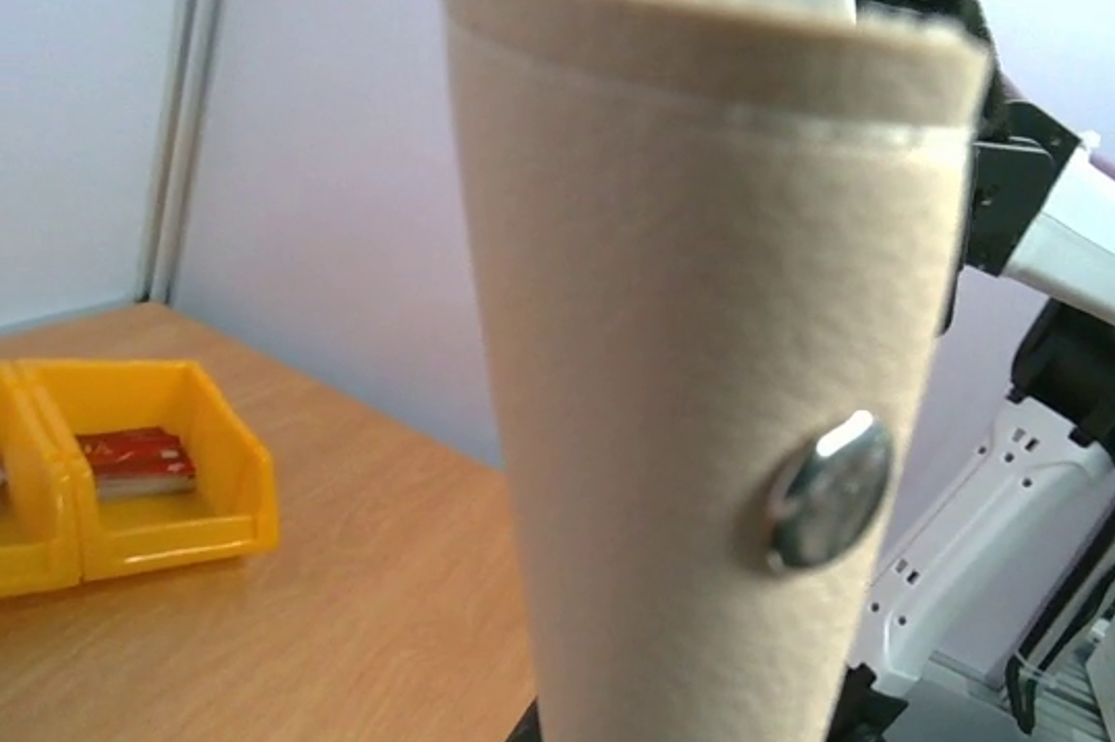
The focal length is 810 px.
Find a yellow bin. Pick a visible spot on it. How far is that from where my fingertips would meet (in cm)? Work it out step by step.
Where the fingertips would meet: at (662, 716), depth ≈ 9.5 cm
Yellow bin: at (218, 519), depth ≈ 54.9 cm
Ahead = object depth - fingertip depth = 54.9 - 9.5 = 45.4 cm
Right of the fingertips ≈ -29.9 cm
Down from the fingertips ≈ 2.7 cm
Total distance = √(ahead² + right² + down²) = √(45.4² + (-29.9)² + 2.7²) = 54.4 cm
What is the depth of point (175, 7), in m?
0.759
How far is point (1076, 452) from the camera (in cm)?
46.1
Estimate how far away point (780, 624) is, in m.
0.046
